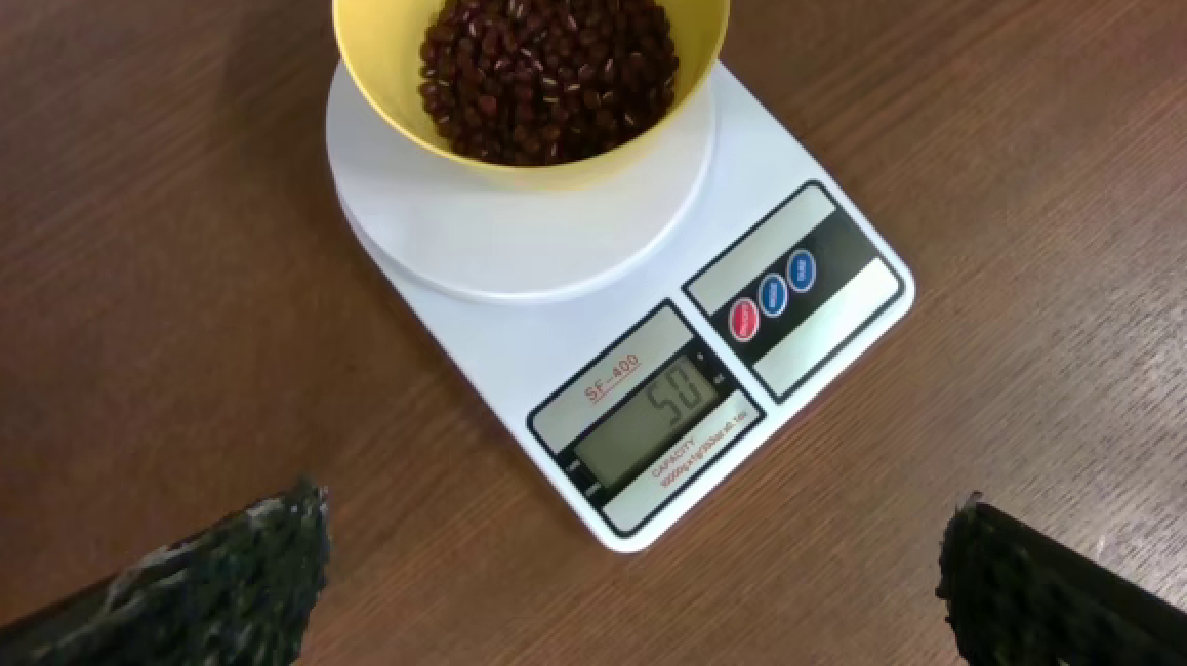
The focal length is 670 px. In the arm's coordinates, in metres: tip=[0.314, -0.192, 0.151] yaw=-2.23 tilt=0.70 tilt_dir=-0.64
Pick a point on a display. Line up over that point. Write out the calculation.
Display: pixel (642, 427)
Going straight down, the gripper lands at: (650, 494)
Error right in the image ≈ -0.003 m
Error up in the image ≈ 0.023 m
Image right, in the arm's axes = (cos(yaw), sin(yaw)) = (cos(-2.23), sin(-2.23)) = (-0.612, -0.790)
Image up, in the arm's axes = (-sin(yaw), cos(yaw)) = (0.790, -0.612)
Move = error right · image right + error up · image up = -0.003 · (-0.612, -0.790) + 0.023 · (0.790, -0.612) = (0.020, -0.012) m
Goal = tip + move = (0.314, -0.192) + (0.020, -0.012) = (0.334, -0.204) m
Length of the move = √(0.020² + (-0.012)²) = 0.023 m
Lined up before the move (within 0.02 m)? 0.023 ≥ 0.02, so no
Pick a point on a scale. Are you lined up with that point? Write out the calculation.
Scale: pixel (648, 306)
Going straight down, the gripper lands at: (650, 494)
Error right in the image ≈ 0.000 m
Error up in the image ≈ 0.066 m
Image right, in the arm's axes = (cos(yaw), sin(yaw)) = (cos(-2.23), sin(-2.23)) = (-0.612, -0.790)
Image up, in the arm's axes = (-sin(yaw), cos(yaw)) = (0.790, -0.612)
Move = error right · image right + error up · image up = 0.000 · (-0.612, -0.790) + 0.066 · (0.790, -0.612) = (0.052, -0.040) m
Goal = tip + move = (0.314, -0.192) + (0.052, -0.040) = (0.366, -0.232) m
Length of the move = √(0.052² + (-0.040)²) = 0.066 m
Lined up (within 0.02 m)? 0.066 ≥ 0.02, so no
